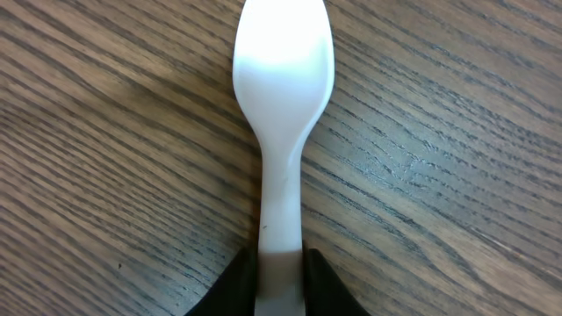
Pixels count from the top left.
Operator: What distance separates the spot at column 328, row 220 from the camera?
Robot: 10.1 cm, roughly.
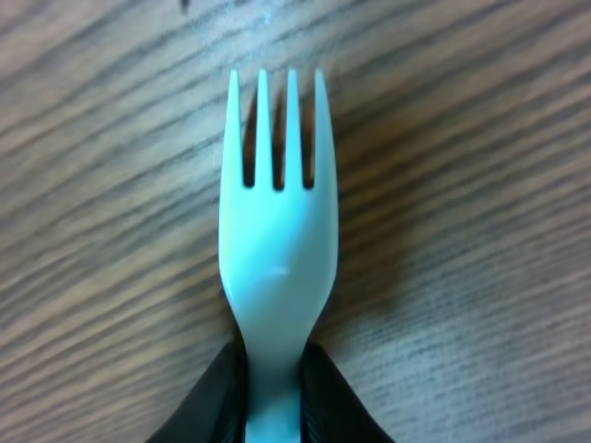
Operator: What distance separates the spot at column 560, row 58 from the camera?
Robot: 8.1 cm, roughly.
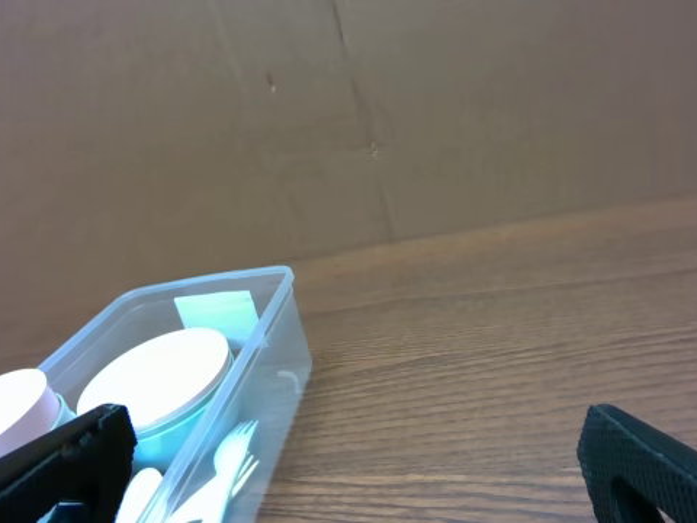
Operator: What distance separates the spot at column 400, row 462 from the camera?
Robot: 32.0 cm, roughly.
